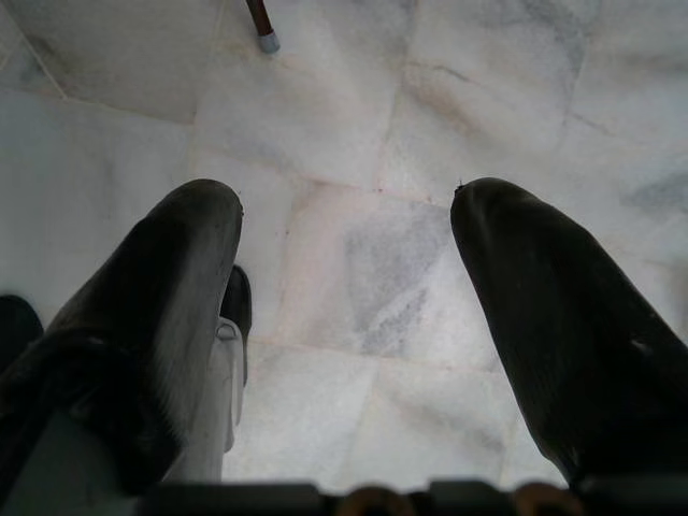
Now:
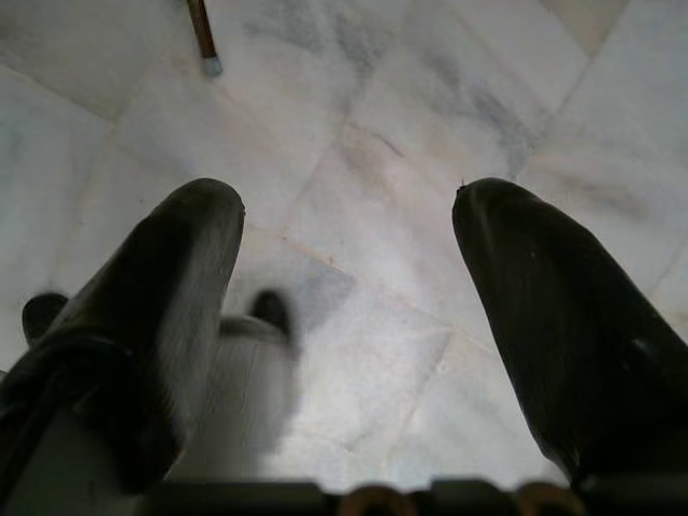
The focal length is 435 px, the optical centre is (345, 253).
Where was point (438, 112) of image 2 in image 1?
[490, 27]
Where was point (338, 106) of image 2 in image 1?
[395, 49]
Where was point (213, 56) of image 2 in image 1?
[270, 32]
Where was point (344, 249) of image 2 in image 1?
[437, 186]
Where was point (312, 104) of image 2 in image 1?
[370, 54]
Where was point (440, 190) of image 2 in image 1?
[510, 105]
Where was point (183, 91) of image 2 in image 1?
[247, 76]
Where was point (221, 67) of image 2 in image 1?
[278, 41]
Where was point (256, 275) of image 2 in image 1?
[363, 233]
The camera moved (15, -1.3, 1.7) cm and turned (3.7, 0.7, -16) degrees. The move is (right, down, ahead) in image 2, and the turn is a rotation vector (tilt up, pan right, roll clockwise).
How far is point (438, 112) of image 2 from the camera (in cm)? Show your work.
Same point in image 1: (490, 27)
Lens distortion: small
With the camera's turn undone = (490, 27) rotated by (-3.7, -0.7, 16) degrees = (531, 108)
Disparity in x = 531 - 438 = 93 px
Pixels from centre = 531 - 345 = 186 px
Depth = (focal length * move right - pixels from centre * move ahead) / disparity = (435 * 15 - 186 * 1.7) / 93 = (6525 - 316.2) / 93 = 6208.8 / 93 = 66.8 cm
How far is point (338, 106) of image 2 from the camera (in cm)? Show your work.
Same point in image 1: (395, 49)
Lens distortion: small
With the camera's turn undone = (395, 49) rotated by (-3.7, -0.7, 16) degrees = (437, 102)
Disparity in x = 437 - 338 = 99 px
Pixels from centre = 437 - 345 = 92 px
Depth = (focal length * move right - pixels from centre * move ahead) / disparity = (435 * 15 - 92 * 1.7) / 99 = (6525 - 156.4) / 99 = 6368.6 / 99 = 64.3 cm
